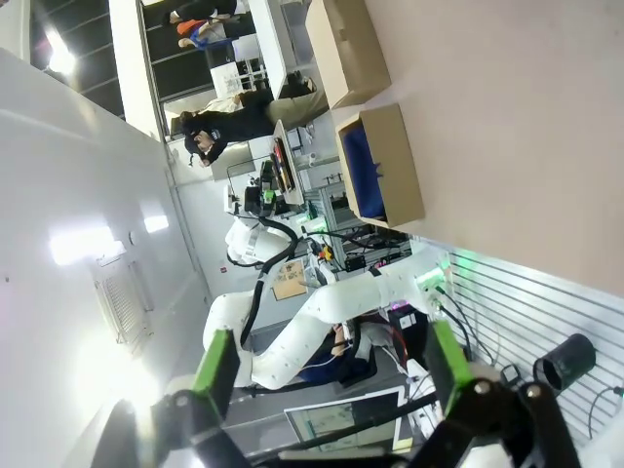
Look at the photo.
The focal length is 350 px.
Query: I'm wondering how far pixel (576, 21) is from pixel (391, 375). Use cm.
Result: 344.7 centimetres
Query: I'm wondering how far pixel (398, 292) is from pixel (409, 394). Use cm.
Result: 47.5 centimetres
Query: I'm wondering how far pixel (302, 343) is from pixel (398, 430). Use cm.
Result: 53.6 centimetres
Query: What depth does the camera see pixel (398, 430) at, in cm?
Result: 109.7 centimetres
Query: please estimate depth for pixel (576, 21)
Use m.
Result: 0.221 metres
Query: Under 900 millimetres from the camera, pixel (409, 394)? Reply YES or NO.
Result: NO
